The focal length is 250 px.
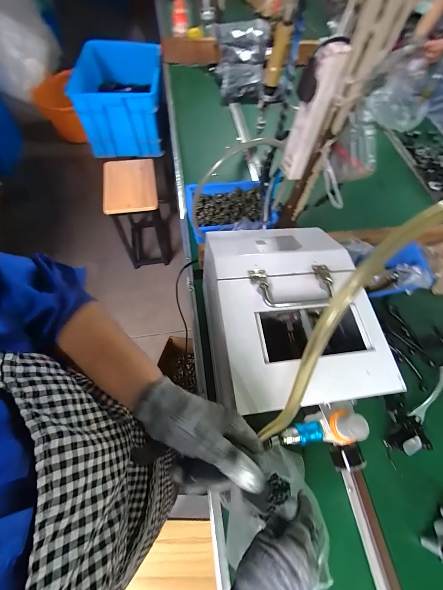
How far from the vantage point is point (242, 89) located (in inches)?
41.26

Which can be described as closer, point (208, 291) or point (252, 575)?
point (252, 575)

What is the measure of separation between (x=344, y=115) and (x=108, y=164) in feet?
3.88

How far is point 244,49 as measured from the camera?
3.720 feet

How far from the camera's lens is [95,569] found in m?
0.19

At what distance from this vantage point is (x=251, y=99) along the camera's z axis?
3.551ft

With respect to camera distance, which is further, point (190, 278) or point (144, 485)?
point (190, 278)

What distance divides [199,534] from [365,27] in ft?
3.35

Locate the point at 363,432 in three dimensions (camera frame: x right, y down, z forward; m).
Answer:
(0.169, 0.163, 0.298)

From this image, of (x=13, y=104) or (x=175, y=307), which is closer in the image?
(x=175, y=307)

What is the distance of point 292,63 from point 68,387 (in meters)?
0.70

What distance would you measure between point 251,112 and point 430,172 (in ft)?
2.42

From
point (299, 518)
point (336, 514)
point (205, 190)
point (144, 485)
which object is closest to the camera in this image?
point (299, 518)

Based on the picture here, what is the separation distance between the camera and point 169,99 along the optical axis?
101.3cm

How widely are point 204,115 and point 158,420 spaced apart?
1299 mm

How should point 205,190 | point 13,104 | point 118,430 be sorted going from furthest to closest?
point 13,104, point 205,190, point 118,430

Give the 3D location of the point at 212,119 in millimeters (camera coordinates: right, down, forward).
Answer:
(-40, -789, 1128)

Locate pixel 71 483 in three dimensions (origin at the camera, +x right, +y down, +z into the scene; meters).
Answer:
(-0.105, 0.133, 0.177)

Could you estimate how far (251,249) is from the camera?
0.42m

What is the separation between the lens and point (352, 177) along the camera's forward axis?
0.49 metres

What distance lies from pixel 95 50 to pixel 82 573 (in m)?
1.84

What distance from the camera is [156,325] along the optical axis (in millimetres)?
1531

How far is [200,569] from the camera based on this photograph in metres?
0.60
